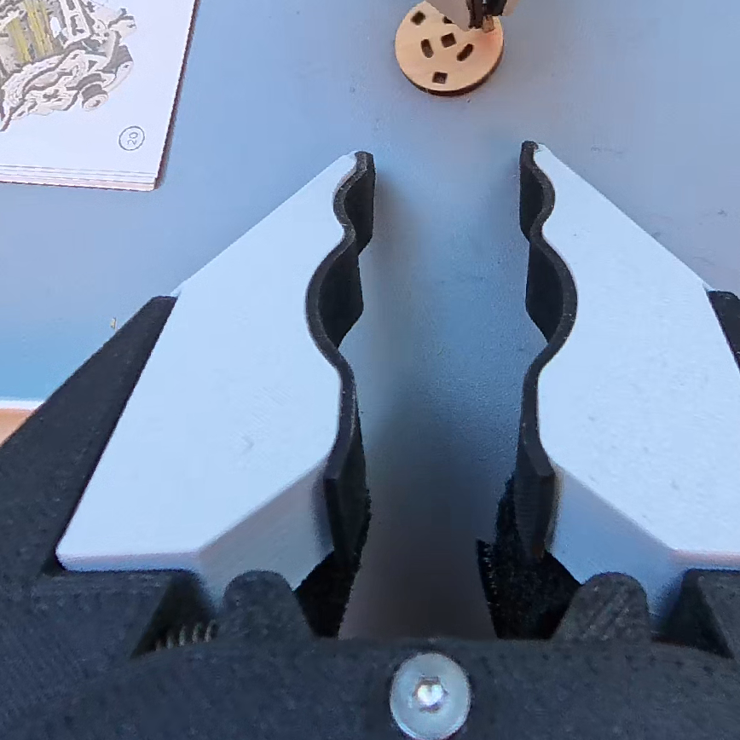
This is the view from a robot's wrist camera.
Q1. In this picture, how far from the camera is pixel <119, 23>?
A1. 170 mm

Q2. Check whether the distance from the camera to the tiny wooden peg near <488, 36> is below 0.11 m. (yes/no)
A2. No

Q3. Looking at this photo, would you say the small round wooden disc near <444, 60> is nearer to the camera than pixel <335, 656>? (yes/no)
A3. No

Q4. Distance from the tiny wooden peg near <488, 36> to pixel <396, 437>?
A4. 93 mm

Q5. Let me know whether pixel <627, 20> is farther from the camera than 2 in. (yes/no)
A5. Yes

